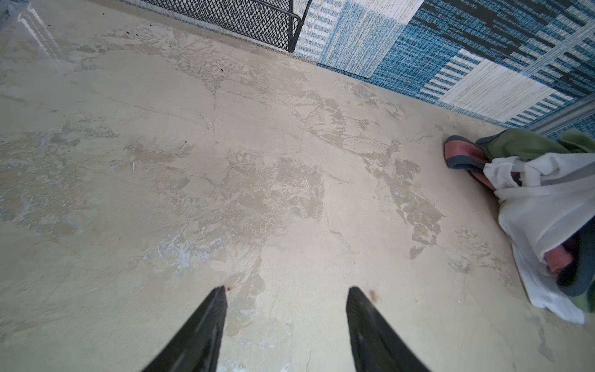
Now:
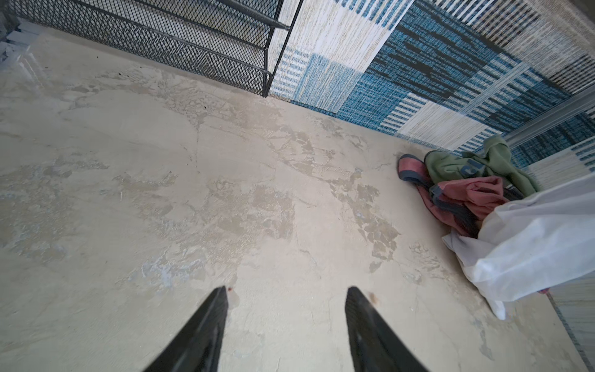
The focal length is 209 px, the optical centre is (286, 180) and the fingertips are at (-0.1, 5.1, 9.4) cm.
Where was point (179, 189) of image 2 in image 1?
[196, 161]
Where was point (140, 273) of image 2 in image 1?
[156, 252]
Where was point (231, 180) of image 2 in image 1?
[253, 152]
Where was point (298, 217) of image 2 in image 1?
[328, 194]
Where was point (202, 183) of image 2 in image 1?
[221, 155]
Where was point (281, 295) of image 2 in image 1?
[311, 280]
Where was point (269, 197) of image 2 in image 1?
[295, 172]
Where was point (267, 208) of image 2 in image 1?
[294, 184]
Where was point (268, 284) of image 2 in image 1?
[296, 268]
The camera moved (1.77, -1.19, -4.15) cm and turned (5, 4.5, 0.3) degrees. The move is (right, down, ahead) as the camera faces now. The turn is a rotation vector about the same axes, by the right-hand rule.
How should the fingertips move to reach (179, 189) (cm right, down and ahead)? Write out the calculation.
In image 1: (196, 161)
Lens distortion: small, but non-square pixels can throw off triangulation
Estimated depth ≈ 29.7 cm
Right of the camera = (x − centre x) × depth ÷ focal length = (179 − 286) × 29.7 ÷ 209 = -15.2 cm
Down from the camera = (y − centre y) × depth ÷ focal length = (189 − 180) × 29.7 ÷ 209 = 1.3 cm
Offset = (right, down, depth) − fingertips = (-15.2, 1.3, 29.7) − (-0.1, 5.1, 9.4) = (-15.1, -3.8, 20.3) cm
Would closing now pinch that exact spot? no
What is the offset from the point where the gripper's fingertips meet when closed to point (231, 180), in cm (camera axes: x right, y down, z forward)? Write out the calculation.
In image 1: (253, 152)
Lens distortion: small, but non-square pixels can throw off triangulation
Estimated depth ≈ 33.4 cm
Right of the camera = (x − centre x) × depth ÷ focal length = (231 − 286) × 33.4 ÷ 209 = -8.8 cm
Down from the camera = (y − centre y) × depth ÷ focal length = (180 − 180) × 33.4 ÷ 209 = 0.0 cm
Offset = (right, down, depth) − fingertips = (-8.8, 0.0, 33.4) − (-0.1, 5.1, 9.4) = (-8.7, -5.1, 24.0) cm
Would closing now pinch that exact spot? no
